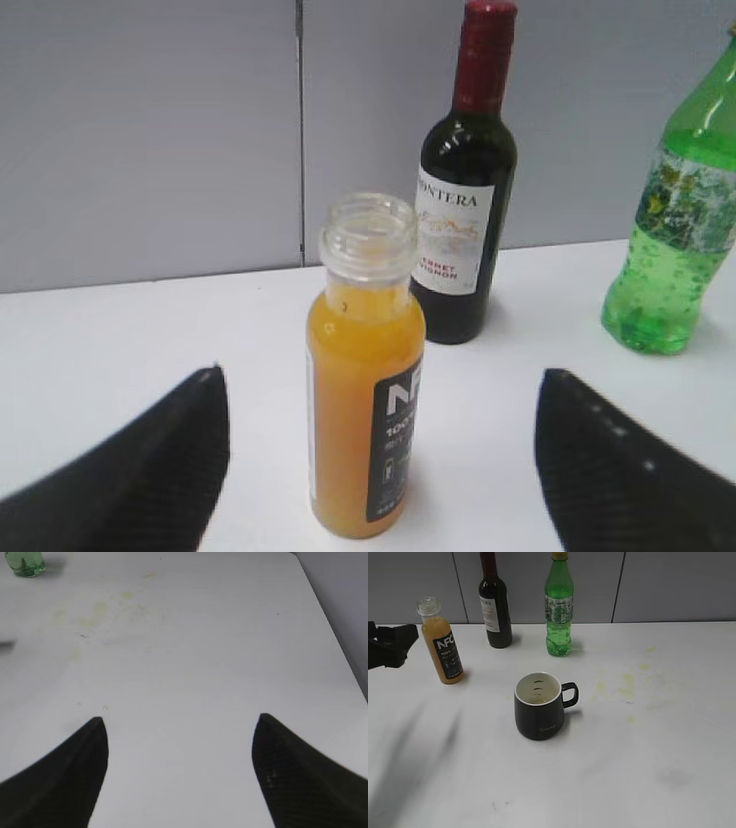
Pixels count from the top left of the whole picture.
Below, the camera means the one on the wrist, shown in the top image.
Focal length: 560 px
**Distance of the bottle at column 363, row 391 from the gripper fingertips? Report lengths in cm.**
9.6

